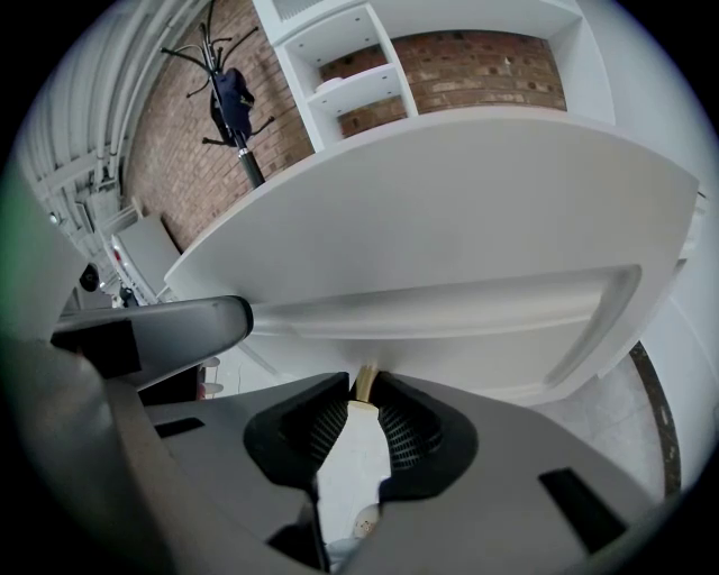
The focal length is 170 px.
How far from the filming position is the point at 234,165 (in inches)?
28.93

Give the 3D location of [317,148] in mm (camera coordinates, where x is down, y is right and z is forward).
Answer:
(-400, -133, 398)

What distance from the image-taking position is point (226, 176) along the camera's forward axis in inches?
30.93

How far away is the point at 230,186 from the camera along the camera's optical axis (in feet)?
2.72

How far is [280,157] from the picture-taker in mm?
688

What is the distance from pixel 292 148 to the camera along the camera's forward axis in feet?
2.14

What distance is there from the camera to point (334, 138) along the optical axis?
468 mm

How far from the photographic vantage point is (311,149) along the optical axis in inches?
25.52

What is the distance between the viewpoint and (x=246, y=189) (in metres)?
0.83

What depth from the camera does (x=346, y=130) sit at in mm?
571
